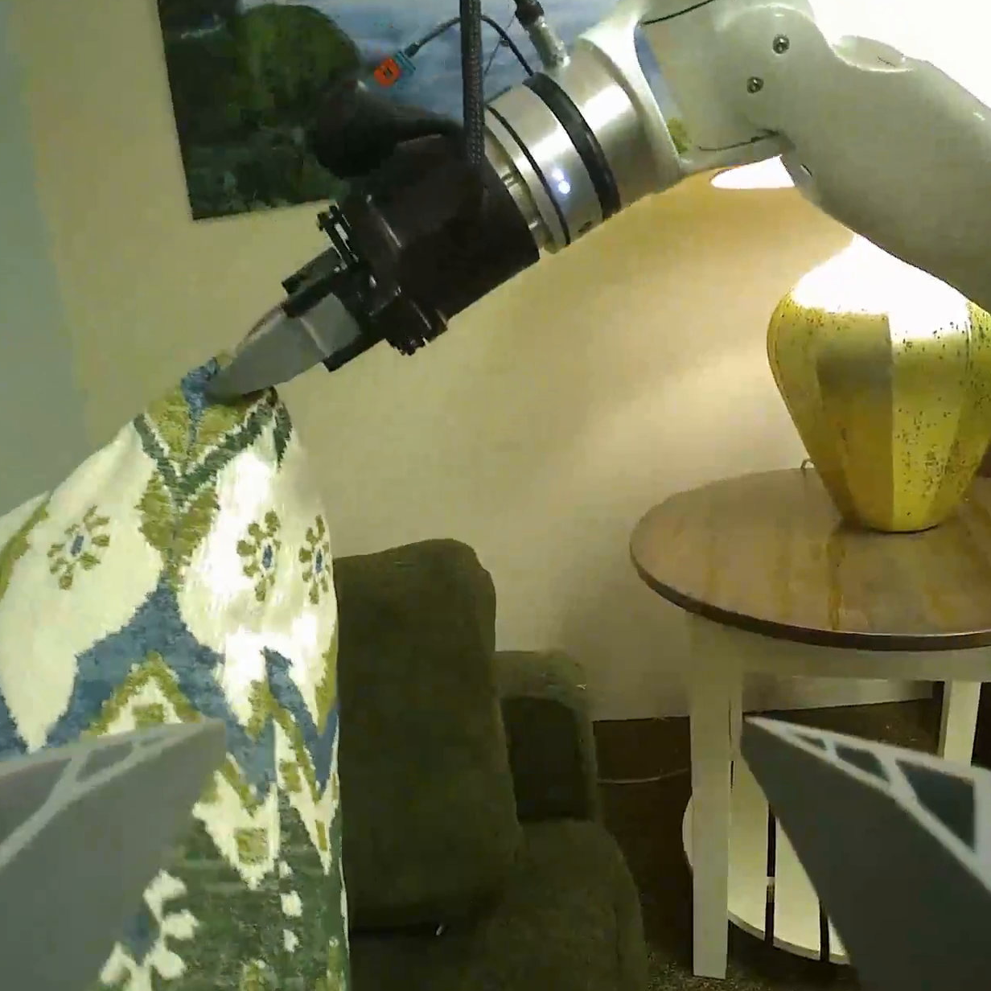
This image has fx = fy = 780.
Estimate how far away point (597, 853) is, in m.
0.643
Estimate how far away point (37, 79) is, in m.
1.397
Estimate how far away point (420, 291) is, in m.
0.346
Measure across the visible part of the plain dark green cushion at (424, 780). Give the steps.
Actual size ≈ 27.7 cm
Opposite edges: (399, 548), (440, 923)
Size in the image = √((440 - 399)² + (923 - 548)²) = 377 px
